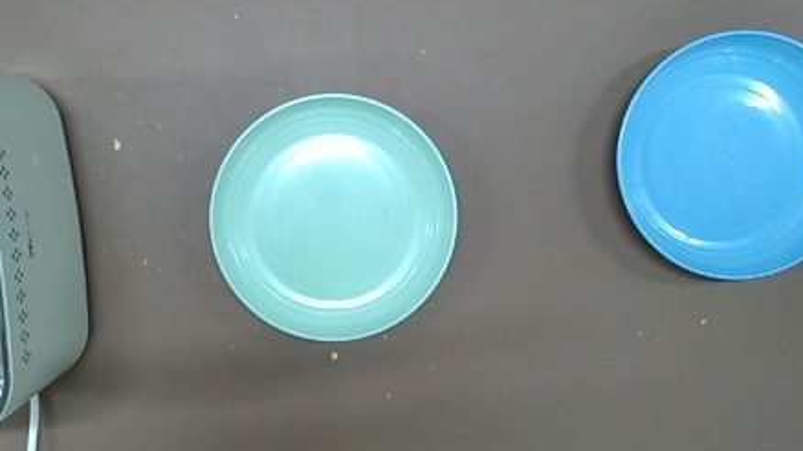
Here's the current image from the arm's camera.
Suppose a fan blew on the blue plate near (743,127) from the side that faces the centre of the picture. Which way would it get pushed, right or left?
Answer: Right
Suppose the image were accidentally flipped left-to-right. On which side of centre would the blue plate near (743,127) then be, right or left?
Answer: Left
